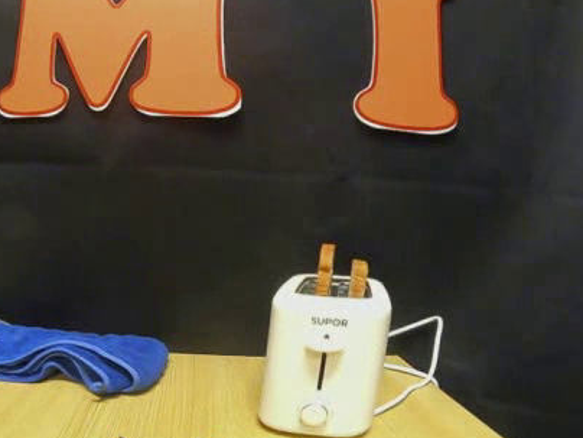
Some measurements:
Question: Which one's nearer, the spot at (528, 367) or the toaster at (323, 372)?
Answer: The toaster at (323, 372), I think.

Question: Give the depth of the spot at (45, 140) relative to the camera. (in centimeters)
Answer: Around 53.7 centimeters.

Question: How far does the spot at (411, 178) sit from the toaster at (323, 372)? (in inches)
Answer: I get 11.8 inches.

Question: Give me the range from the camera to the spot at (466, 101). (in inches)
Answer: Estimated at 21.7 inches.

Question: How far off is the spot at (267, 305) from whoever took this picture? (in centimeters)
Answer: Roughly 60.5 centimeters.

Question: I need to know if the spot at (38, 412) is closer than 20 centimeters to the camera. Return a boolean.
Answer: False

